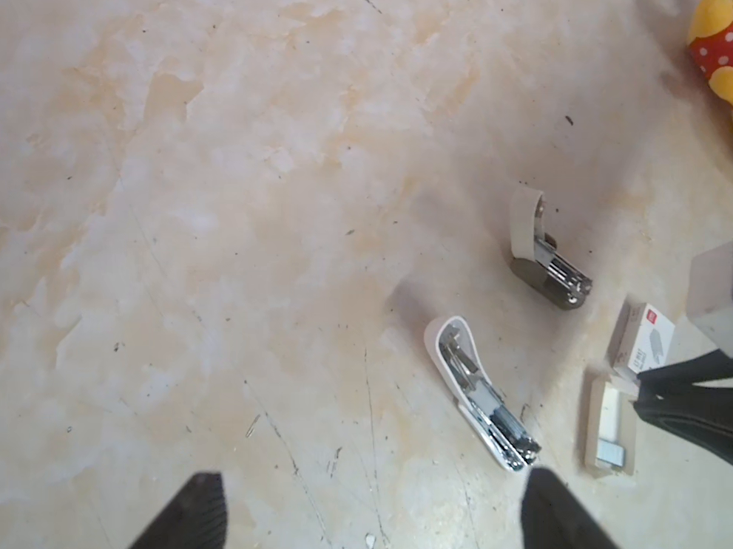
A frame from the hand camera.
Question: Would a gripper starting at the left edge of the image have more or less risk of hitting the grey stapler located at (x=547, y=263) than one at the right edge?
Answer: Less

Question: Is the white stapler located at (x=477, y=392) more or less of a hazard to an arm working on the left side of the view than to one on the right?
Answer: Less

